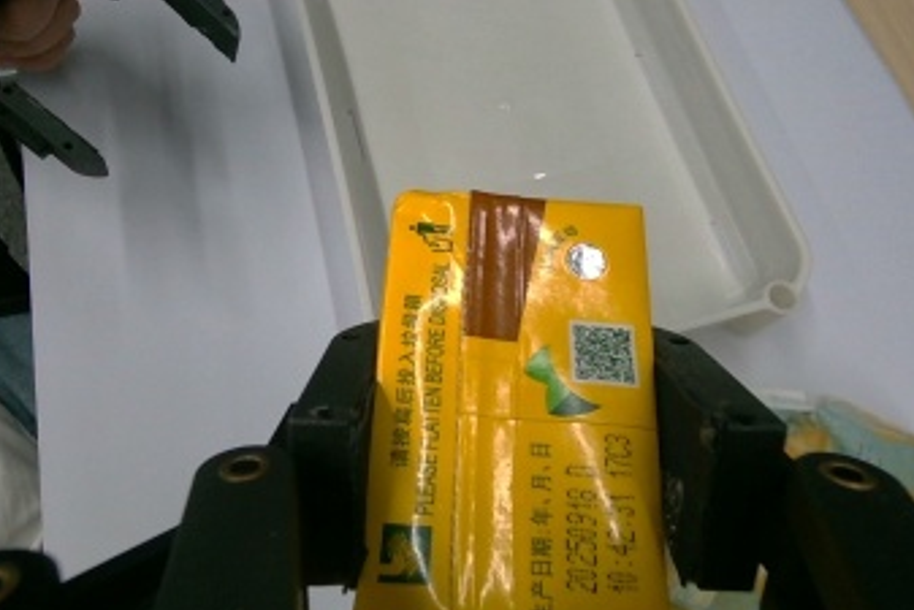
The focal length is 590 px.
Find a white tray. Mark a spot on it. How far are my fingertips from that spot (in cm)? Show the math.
Where the fingertips would meet: pixel (496, 357), depth ≈ 11.2 cm
White tray: pixel (551, 98), depth ≈ 34.3 cm
Forward = object depth − fingertip depth = 34.3 − 11.2 = 23.1 cm
Right of the fingertips ≈ 5.1 cm
Down from the fingertips ≈ -13.7 cm
Distance = √(forward² + right² + down²) = √(23.1² + 5.1² + (-13.7)²) = 27.3 cm
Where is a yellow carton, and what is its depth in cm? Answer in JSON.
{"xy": [516, 513], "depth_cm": 7.7}
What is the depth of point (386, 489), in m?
0.08
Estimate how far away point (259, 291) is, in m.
0.30
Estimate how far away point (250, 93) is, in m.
0.34
